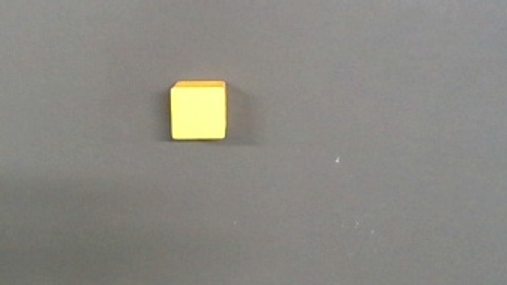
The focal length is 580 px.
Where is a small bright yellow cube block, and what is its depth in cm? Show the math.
Position in the image: (197, 102)
Edges: (198, 81), (198, 138)
Size in pixels = 138 − 81 = 57 px
Actual size ≈ 5.4 cm
Distance = focal length × actual size / size in pixels = 580 × 5.4 / 57 = 54.9 cm
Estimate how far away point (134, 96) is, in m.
0.60
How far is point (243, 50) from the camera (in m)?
0.59
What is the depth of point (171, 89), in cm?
59.7
